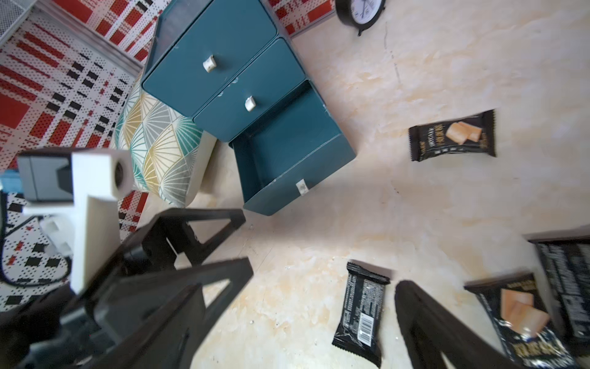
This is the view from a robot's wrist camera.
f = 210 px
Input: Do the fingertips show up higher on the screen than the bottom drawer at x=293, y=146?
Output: No.
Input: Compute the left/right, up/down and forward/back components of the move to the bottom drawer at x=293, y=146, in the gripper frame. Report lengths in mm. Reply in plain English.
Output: You'd move 8 mm left, 33 mm down and 318 mm forward.
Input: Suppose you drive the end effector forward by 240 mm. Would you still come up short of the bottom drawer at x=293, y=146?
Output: Yes.
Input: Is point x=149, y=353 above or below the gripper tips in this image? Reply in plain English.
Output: In the image, point x=149, y=353 is below the gripper tips.
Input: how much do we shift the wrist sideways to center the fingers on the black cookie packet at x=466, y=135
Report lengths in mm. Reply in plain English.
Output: Estimate: 192 mm right.
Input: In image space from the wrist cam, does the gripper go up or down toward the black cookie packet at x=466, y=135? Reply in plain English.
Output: It's up.
